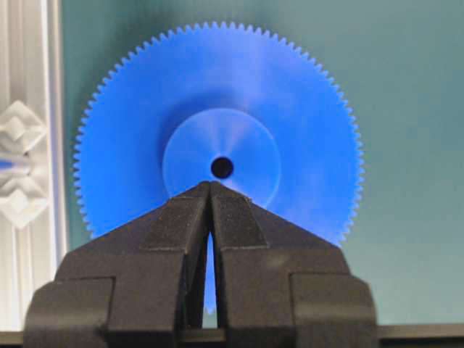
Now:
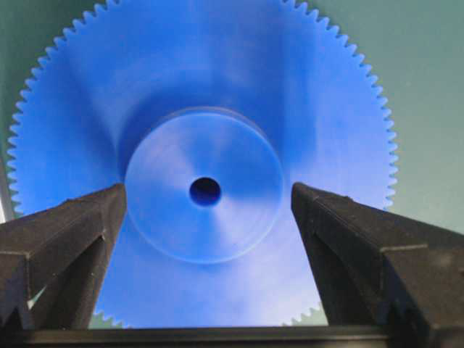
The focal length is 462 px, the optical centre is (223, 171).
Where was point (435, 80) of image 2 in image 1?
[386, 102]
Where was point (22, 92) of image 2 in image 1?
[93, 94]
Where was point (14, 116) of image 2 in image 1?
[85, 111]
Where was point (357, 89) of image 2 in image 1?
[331, 102]
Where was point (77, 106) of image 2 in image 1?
[131, 107]
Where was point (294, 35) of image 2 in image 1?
[286, 64]
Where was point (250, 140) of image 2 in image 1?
[256, 131]
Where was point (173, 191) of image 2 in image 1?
[198, 167]
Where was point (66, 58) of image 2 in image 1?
[127, 72]
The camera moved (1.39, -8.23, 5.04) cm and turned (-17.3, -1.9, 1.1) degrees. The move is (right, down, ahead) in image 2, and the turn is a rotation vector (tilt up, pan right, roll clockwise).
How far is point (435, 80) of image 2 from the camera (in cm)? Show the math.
Same point in image 1: (386, 102)
Lens distortion: small
Without the rotation = (386, 102) rotated by (17.3, 1.9, -1.1) degrees = (418, -58)
Disparity in y = -58 - 80 = -138 px
Pixels from centre = -58 - 171 = -229 px
Depth = (focal length * move down - pixels from centre * move ahead) / disparity = (462 * (-8.23) - (-229) * 5.04) / (-138) = (-3802.26 - (-1154.16)) / (-138) = -2648.1 / (-138) = 19.2 cm
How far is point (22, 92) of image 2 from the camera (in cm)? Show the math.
Same point in image 1: (93, 94)
Lens distortion: small
Without the rotation = (93, 94) rotated by (17.3, 1.9, -1.1) degrees = (94, -58)
Disparity in y = -58 - 92 = -150 px
Pixels from centre = -58 - 171 = -229 px
Depth = (focal length * move down - pixels from centre * move ahead) / disparity = (462 * (-8.23) - (-229) * 5.04) / (-150) = (-3802.26 - (-1154.16)) / (-150) = -2648.1 / (-150) = 17.7 cm
